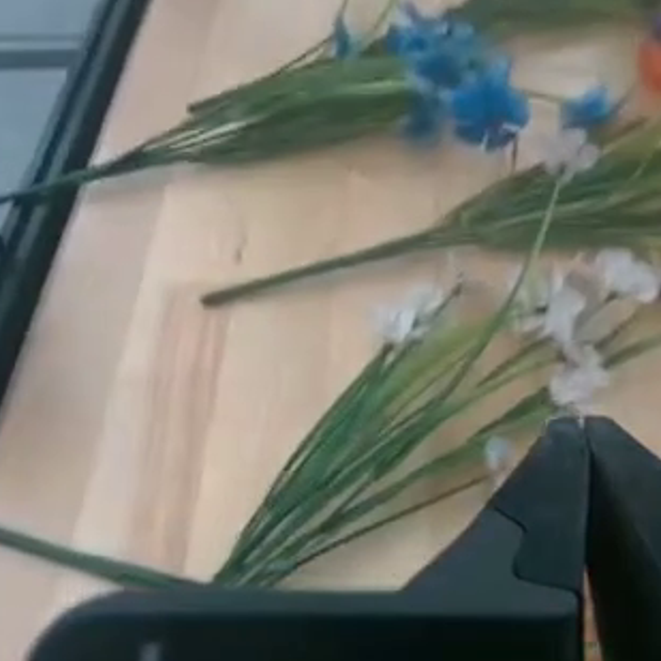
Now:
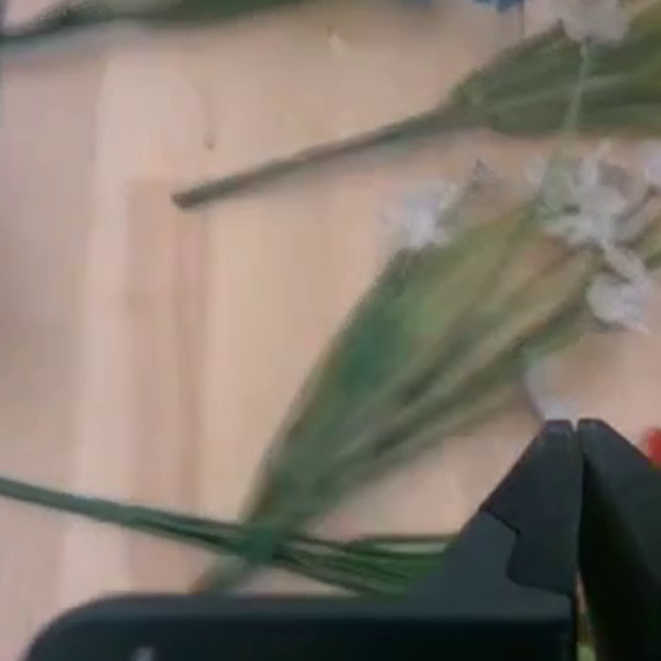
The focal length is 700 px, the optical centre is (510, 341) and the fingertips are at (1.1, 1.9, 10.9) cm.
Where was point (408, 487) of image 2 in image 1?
[373, 554]
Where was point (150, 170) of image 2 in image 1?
[186, 276]
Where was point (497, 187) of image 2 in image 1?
[480, 293]
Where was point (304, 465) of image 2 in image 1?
[280, 531]
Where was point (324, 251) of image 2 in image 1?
[321, 344]
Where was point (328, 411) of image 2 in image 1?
[306, 483]
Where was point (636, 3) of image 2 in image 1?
[611, 144]
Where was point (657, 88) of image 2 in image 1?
[627, 213]
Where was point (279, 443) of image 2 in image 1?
[260, 512]
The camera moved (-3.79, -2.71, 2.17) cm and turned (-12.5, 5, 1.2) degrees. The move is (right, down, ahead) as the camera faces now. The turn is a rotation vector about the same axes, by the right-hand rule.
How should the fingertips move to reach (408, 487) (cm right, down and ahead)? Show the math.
Same point in image 1: (373, 554)
Lens distortion: small
Corrected for the turn = (373, 554) rotated by (12.5, -5, -1.2) degrees = (318, 401)
Shift in x = 318 − 408 = -90 px
Pixels from centre = 318 − 510 = -192 px
Depth = (focal length × move right − pixels from centre × move ahead) ÷ shift = (700 × (-3.79) − (-192) × 2.17) ÷ (-90) = (-2653 − (-416.64)) ÷ (-90) = -2236.36 ÷ (-90) = 24.8 cm
Right of the camera = (x − centre x) × depth ÷ focal length = (408 − 510) × 24.8 ÷ 700 = -3.6 cm
Down from the camera = (y − centre y) × depth ÷ focal length = (487 − 341) × 24.8 ÷ 700 = 5.2 cm
From the fingertips = (right, down, depth) − fingertips = (-3.6, 5.2, 24.8) − (1.1, 1.9, 10.9) = (-4.7, 3.3, 13.9) cm
Would closing now pinch that exact spot? no
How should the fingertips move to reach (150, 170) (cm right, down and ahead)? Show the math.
Same point in image 1: (186, 276)
Lens distortion: small
Corrected for the turn = (186, 276) rotated by (12.5, -5, -1.2) degrees = (88, 117)
Shift in x = 88 − 150 = -62 px
Pixels from centre = 88 − 510 = -422 px
Depth = (focal length × move right − pixels from centre × move ahead) ÷ shift = (700 × (-3.79) − (-422) × 2.17) ÷ (-62) = (-2653 − (-915.74)) ÷ (-62) = -1737.26 ÷ (-62) = 28.0 cm
Right of the camera ≈ -14.6 cm
Down from the camera ≈ -6.9 cm
From the fingertips = (right, down, depth) − fingertips = (-14.6, -6.9, 28.0) − (1.1, 1.9, 10.9) = (-15.7, -8.8, 17.1) cm
Would closing now pinch that exact spot? no
